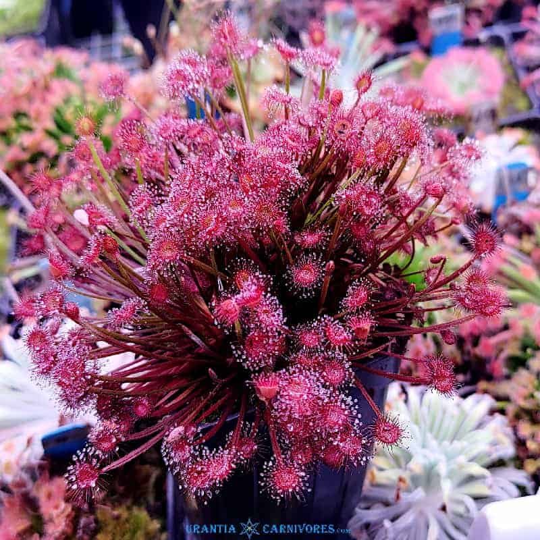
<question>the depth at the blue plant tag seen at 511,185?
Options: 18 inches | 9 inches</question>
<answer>18 inches</answer>
